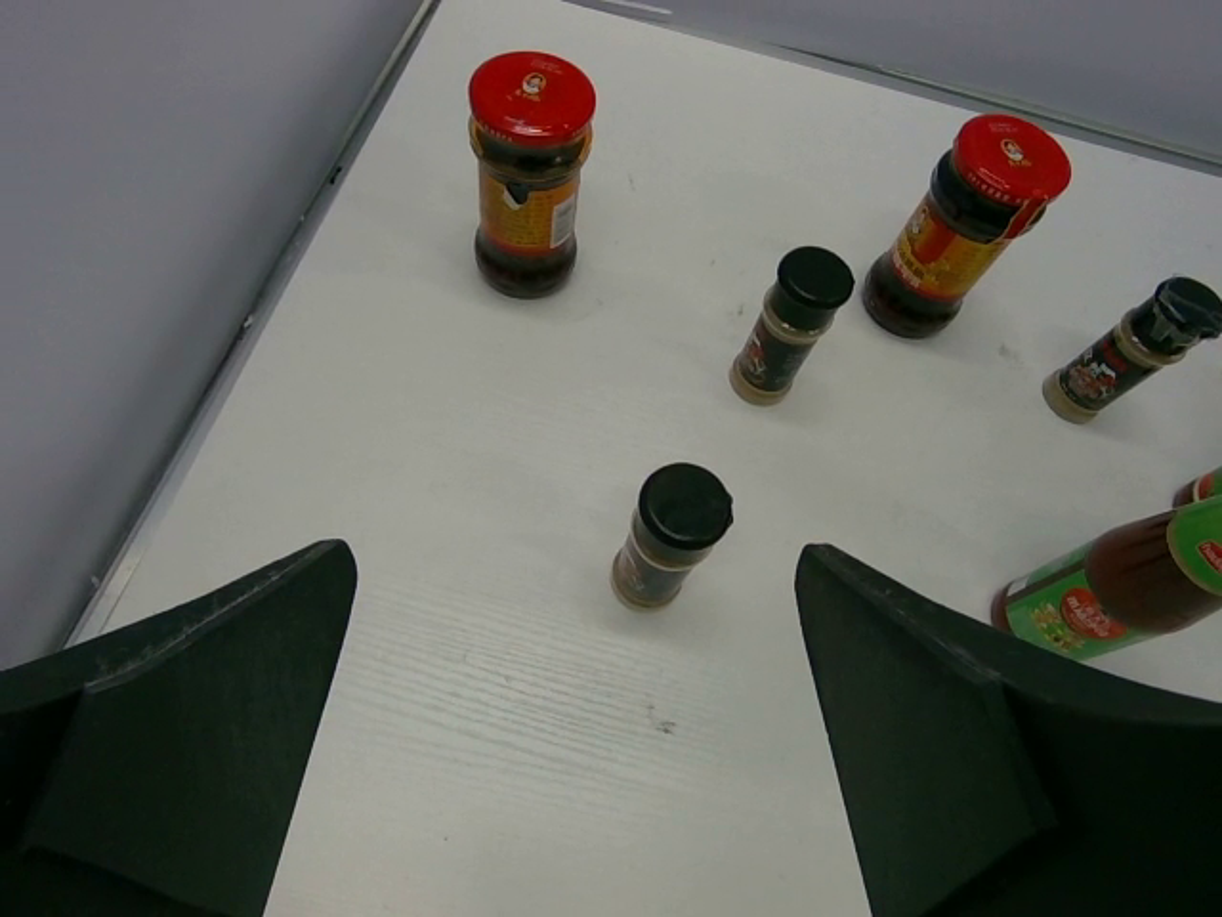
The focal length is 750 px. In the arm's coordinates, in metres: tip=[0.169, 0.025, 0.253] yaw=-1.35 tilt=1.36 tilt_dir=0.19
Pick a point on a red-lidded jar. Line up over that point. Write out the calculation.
Red-lidded jar: at (531, 100)
Spot straight below the gripper: (531, 731)
Gap right in the picture ≈ -0.019 m
Gap up in the picture ≈ 0.288 m
Picture right, in the arm's axes = (cos(yaw), sin(yaw)) = (cos(-1.35), sin(-1.35)) = (0.219, -0.976)
Picture up, in the arm's axes = (-sin(yaw), cos(yaw)) = (0.976, 0.219)
Move = gap right × picture right + gap up × picture up = -0.019 × (0.219, -0.976) + 0.288 × (0.976, 0.219) = (0.277, 0.082) m
Target = tip + move = (0.169, 0.025) + (0.277, 0.082) = (0.446, 0.107) m
Length of the move = √(0.277² + 0.082²) = 0.289 m
Lined up already (within 0.02 m)? 0.289 ≥ 0.02, so no
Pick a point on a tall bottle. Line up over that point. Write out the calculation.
Tall bottle: at (1142, 581)
Spot straight below the gripper: (531, 731)
Gap right in the picture ≈ 0.265 m
Gap up in the picture ≈ 0.054 m
Picture right, in the arm's axes = (cos(yaw), sin(yaw)) = (cos(-1.35), sin(-1.35)) = (0.219, -0.976)
Picture up, in the arm's axes = (-sin(yaw), cos(yaw)) = (0.976, 0.219)
Move = gap right × picture right + gap up × picture up = 0.265 × (0.219, -0.976) + 0.054 × (0.976, 0.219) = (0.111, -0.247) m
Target = tip + move = (0.169, 0.025) + (0.111, -0.247) = (0.280, -0.222) m
Length of the move = √(0.111² + (-0.247)²) = 0.271 m
Lined up already (within 0.02 m)? 0.271 ≥ 0.02, so no
